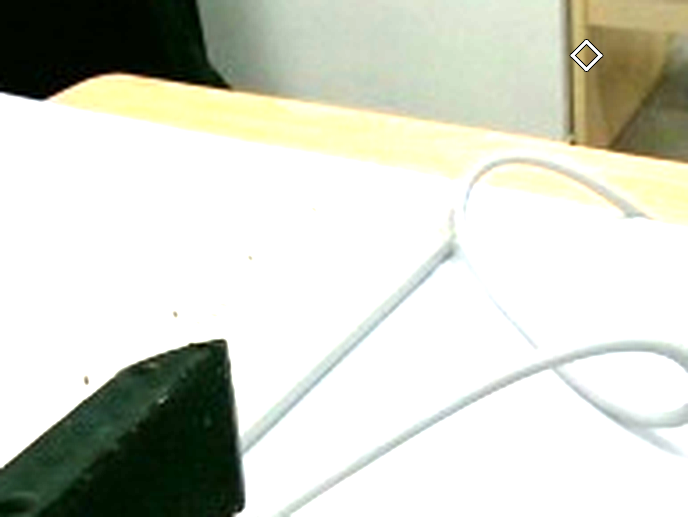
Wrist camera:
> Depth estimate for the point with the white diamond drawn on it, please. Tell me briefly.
Approximately 145.6 cm.
